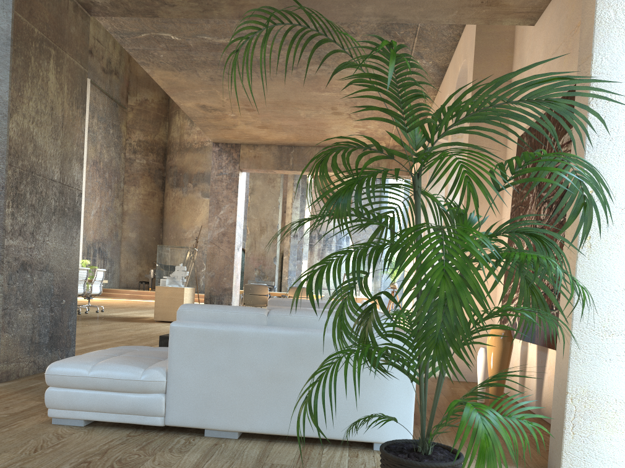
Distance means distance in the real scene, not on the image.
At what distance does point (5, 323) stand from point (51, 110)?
5.95 feet

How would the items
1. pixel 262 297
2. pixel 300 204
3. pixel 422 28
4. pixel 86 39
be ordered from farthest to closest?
pixel 300 204 > pixel 262 297 > pixel 422 28 > pixel 86 39

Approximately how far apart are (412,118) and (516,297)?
3.07 metres

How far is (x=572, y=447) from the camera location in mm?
2499

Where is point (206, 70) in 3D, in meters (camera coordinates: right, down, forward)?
(-1.49, -2.29, 8.07)

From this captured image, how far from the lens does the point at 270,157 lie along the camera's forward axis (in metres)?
11.9

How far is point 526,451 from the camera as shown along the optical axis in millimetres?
2933

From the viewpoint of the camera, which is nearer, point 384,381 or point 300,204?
point 384,381

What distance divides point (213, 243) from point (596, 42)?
9.79 m

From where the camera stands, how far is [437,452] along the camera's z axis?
6.25ft

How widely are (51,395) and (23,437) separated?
0.30 metres

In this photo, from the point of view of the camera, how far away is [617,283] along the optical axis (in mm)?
2568

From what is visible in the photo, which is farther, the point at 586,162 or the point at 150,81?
the point at 150,81

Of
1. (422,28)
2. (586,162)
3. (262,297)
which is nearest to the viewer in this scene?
(586,162)

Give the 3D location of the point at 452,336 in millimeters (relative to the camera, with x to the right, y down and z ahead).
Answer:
(433, 314, 1655)

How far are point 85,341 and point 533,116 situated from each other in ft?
21.0

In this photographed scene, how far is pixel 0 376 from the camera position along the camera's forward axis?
3.97 metres

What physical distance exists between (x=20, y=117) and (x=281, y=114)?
593 cm

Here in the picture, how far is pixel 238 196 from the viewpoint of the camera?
39.1 ft

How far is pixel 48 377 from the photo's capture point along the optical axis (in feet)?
9.62

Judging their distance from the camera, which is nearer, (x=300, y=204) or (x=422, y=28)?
(x=422, y=28)

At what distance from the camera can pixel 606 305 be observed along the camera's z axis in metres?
2.56

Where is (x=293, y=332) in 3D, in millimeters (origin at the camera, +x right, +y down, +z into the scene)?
(-105, 529, 2878)
